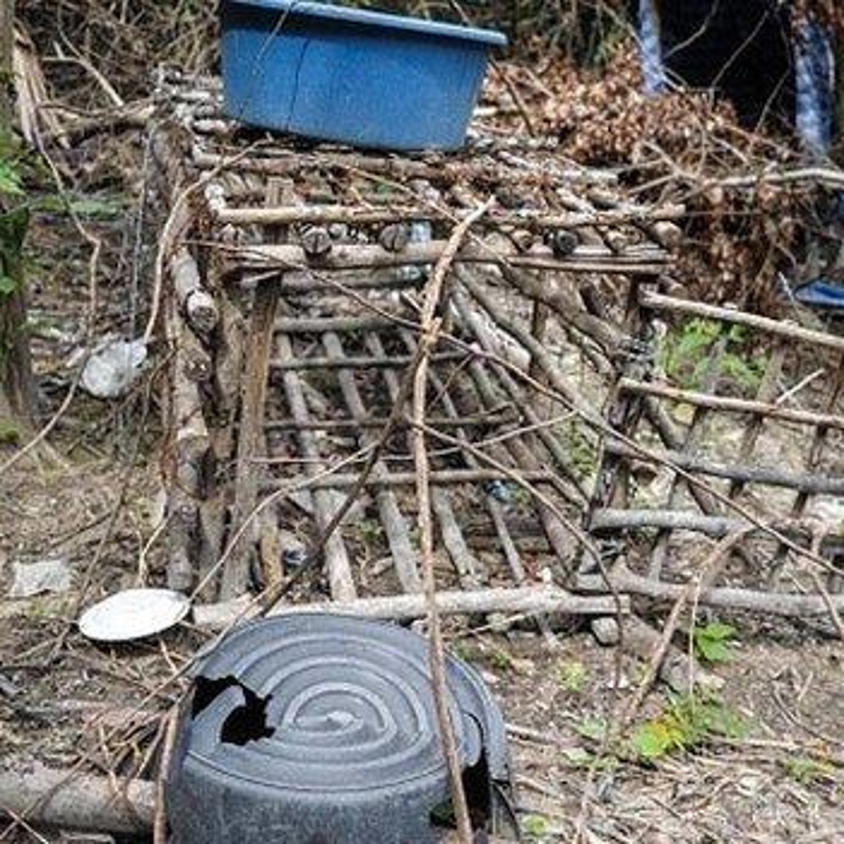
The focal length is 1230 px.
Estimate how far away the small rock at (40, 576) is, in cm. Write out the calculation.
Edges: (9, 584), (73, 577)
Physical size ≈ 16.9 cm
Apparent size = √((73 − 9)² + (584 − 577)²) = 64 px
Distance from the camera = focal length × physical size / apparent size = 1230 × 16.9 / 64 = 324.8 cm
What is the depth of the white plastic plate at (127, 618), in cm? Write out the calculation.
Edges: (77, 628), (190, 600)
Physical size ≈ 28.6 cm
Apparent size = √((190 − 77)² + (628 − 600)²) = 116 px
Distance from the camera = focal length × physical size / apparent size = 1230 × 28.6 / 116 = 303.3 cm
